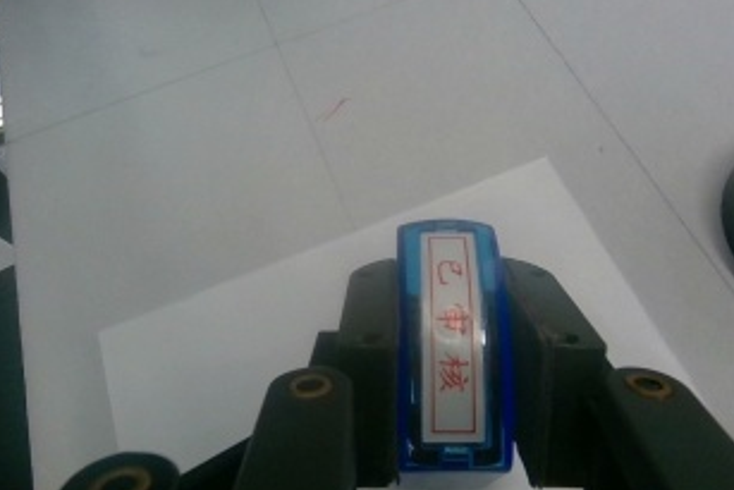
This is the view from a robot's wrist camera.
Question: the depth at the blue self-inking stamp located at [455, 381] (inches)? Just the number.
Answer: 3.2

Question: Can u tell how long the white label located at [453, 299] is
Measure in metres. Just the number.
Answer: 0.034

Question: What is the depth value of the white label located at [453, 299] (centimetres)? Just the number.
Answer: 8.3

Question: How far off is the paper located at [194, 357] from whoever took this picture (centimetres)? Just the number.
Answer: 15.1

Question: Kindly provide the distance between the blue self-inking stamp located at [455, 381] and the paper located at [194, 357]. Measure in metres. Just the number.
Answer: 0.098

